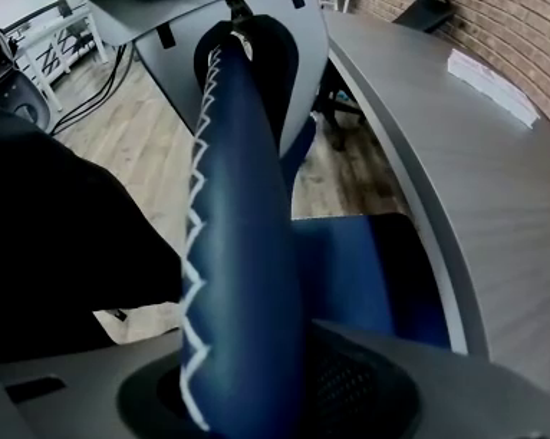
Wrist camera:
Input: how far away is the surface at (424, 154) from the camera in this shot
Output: It's roughly 7.8 in from the lens.
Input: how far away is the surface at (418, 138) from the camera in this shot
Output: It's roughly 8.3 in from the lens.
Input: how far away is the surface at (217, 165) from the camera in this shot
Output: It's roughly 2.8 in from the lens.
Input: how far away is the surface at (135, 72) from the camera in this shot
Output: It's roughly 67.6 in from the lens.
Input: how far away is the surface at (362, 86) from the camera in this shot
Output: It's roughly 11.4 in from the lens.
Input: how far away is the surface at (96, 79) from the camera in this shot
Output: It's roughly 65.9 in from the lens.
